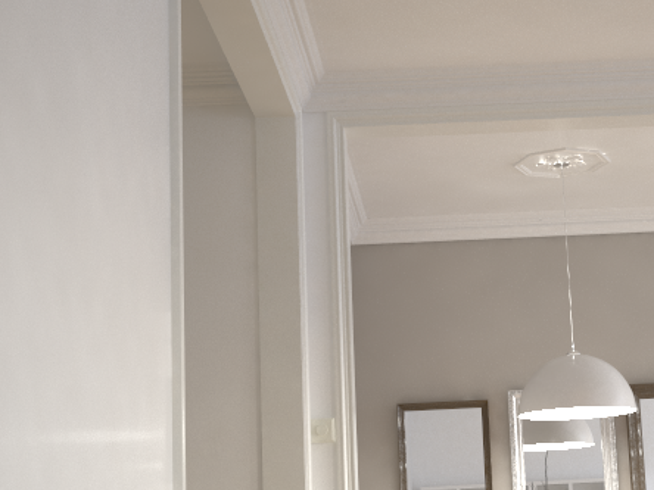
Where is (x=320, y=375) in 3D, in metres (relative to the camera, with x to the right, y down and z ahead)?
(-0.02, 0.47, 4.70)

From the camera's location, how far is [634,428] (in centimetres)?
659

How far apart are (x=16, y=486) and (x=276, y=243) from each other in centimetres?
309

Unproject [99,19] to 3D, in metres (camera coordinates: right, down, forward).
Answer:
(-0.35, -0.35, 2.13)

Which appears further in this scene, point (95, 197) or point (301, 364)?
point (301, 364)

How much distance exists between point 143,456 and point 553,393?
139 inches

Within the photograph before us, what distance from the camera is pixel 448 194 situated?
6.49 meters

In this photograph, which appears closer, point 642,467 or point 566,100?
point 566,100

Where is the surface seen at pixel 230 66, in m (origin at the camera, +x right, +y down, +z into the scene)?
(-0.31, -0.58, 4.39)

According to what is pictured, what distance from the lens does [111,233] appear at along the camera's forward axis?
6.96 ft

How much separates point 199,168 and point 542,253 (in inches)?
104

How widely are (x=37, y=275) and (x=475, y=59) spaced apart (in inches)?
126

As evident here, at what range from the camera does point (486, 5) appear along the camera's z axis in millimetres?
4269

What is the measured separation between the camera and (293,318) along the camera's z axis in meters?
4.61

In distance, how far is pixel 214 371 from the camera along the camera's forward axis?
181 inches

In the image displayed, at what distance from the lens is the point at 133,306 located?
7.33ft

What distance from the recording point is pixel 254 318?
4634 mm

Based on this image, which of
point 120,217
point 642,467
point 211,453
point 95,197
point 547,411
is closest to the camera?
point 95,197

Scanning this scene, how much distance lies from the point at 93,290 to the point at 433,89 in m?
3.02

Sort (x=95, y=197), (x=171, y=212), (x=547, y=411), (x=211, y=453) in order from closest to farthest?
(x=95, y=197), (x=171, y=212), (x=211, y=453), (x=547, y=411)

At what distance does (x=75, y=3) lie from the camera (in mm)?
2001

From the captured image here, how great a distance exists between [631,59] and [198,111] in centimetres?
158

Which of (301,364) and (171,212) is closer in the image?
(171,212)
